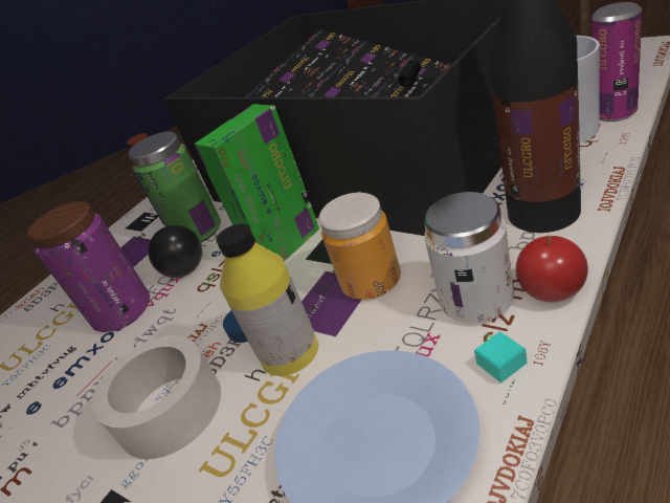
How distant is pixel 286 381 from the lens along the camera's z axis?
52.4cm

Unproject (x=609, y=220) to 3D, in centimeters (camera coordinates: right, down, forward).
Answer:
(28.3, -3.2, 57.3)

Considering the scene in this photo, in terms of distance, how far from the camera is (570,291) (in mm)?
480

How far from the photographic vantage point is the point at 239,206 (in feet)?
2.01

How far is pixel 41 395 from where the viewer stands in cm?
60.9

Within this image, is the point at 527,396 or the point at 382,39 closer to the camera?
the point at 527,396

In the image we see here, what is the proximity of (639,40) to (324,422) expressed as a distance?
573mm

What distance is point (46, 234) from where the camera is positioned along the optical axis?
23.02 inches

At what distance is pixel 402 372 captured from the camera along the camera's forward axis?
1.567ft

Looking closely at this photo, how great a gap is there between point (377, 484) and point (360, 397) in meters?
0.08

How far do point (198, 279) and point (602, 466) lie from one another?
2.717 feet

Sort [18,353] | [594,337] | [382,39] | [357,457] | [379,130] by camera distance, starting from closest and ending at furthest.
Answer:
[357,457] < [379,130] < [18,353] < [382,39] < [594,337]

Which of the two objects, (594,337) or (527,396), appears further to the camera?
(594,337)

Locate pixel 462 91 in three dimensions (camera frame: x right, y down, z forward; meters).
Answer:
(0.134, -0.169, 0.588)

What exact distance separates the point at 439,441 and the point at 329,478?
0.09 m

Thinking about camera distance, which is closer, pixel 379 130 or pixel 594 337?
pixel 379 130

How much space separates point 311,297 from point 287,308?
119 millimetres

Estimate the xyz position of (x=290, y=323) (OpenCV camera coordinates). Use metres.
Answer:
(-0.040, 0.065, 0.501)

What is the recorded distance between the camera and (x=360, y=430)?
45.5 centimetres

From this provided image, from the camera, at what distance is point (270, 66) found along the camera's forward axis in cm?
90.2

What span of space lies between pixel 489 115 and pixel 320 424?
406 millimetres

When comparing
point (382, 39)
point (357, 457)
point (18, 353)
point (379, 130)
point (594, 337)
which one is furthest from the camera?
point (594, 337)

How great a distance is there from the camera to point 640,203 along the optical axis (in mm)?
1568
